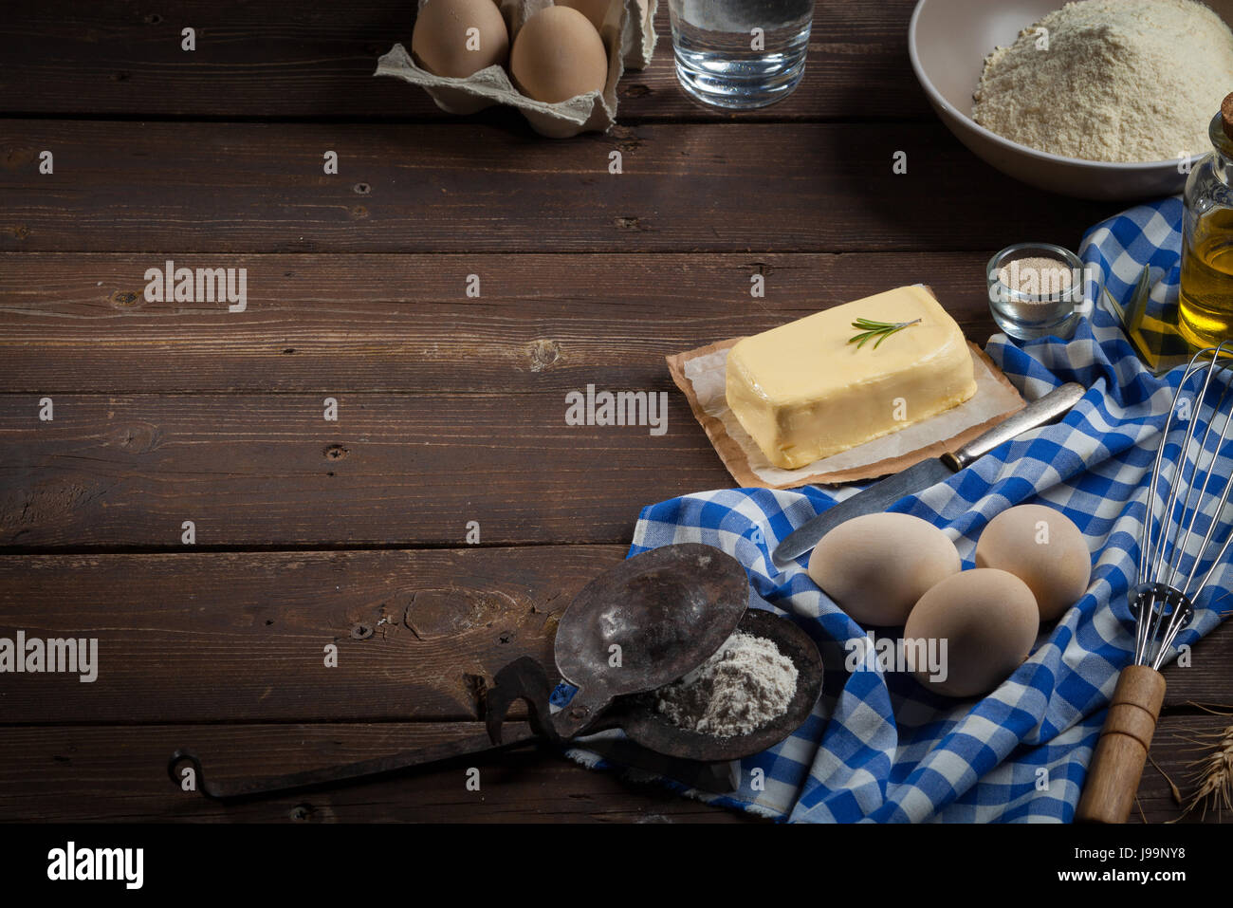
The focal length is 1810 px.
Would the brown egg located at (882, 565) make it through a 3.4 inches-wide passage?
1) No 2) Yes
2) Yes
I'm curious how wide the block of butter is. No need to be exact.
2 inches
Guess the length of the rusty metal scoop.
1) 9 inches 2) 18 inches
1) 9 inches
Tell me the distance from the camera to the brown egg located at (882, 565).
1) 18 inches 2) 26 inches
2) 26 inches
